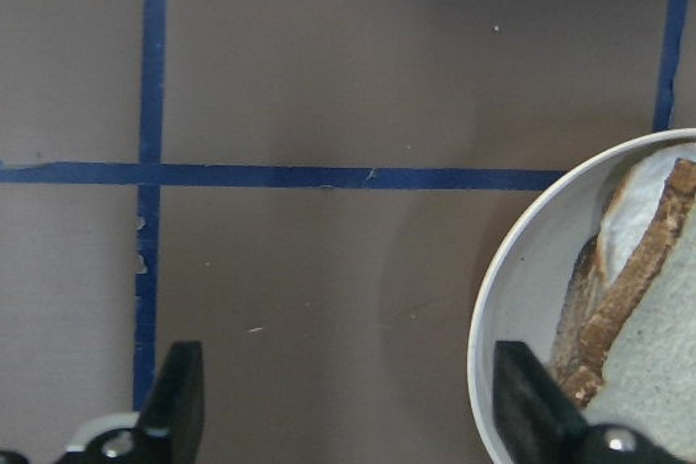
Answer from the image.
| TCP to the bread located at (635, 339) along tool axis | 9.6 cm |
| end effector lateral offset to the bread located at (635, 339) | 13.0 cm to the right |
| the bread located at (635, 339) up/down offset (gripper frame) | 3.4 cm down |
